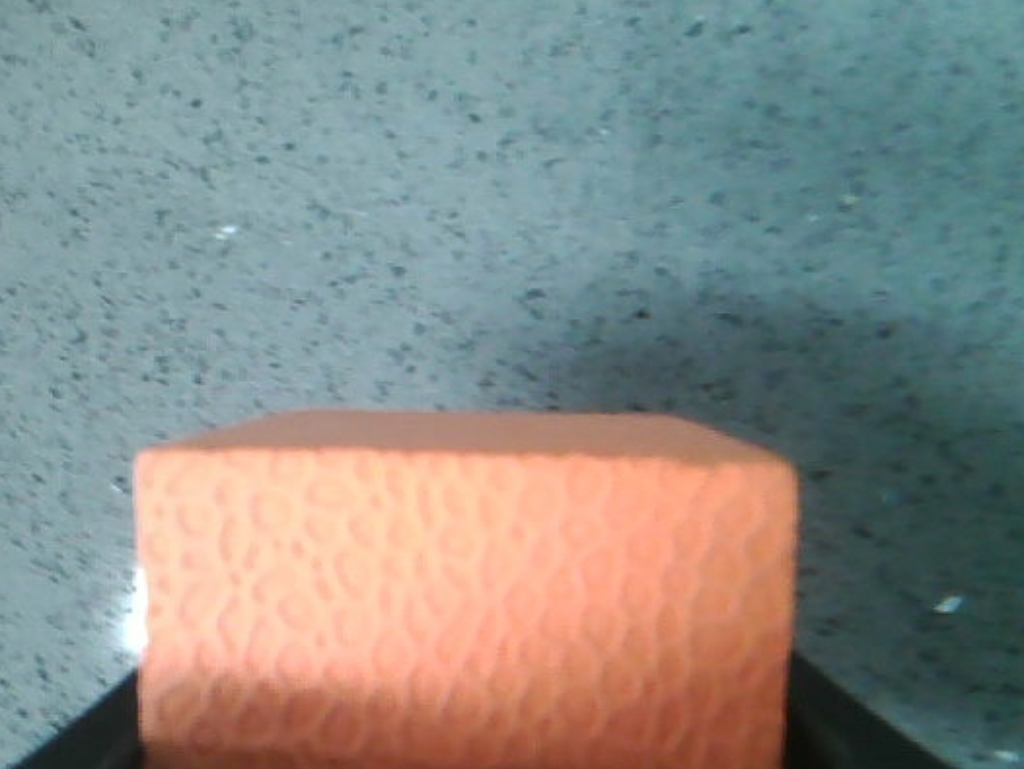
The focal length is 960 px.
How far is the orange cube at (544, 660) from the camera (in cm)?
8.6
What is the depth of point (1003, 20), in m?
0.20
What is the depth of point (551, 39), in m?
0.22
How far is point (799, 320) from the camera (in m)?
0.21
